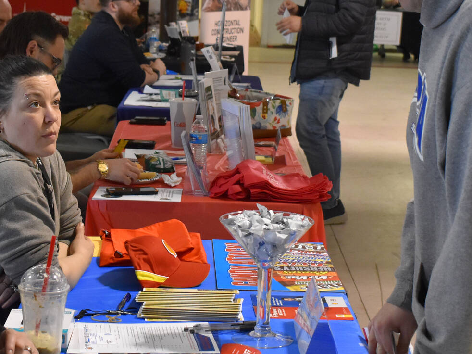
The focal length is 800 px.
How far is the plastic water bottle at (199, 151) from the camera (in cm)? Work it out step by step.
Edges: (202, 121), (201, 192)
Actual span ≈ 27.1 cm
Span in pixels = √((202 − 201)² + (192 − 121)²) = 71 px
Depth = focal length × actual span ÷ span in pixels = 800 × 27.1 ÷ 71 = 305.4 cm
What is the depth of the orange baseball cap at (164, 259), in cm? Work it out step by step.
Edges: (132, 264), (209, 264)
Actual span ≈ 19.5 cm
Span in pixels = 209 − 132 = 77 px
Depth = focal length × actual span ÷ span in pixels = 800 × 19.5 ÷ 77 = 202.6 cm
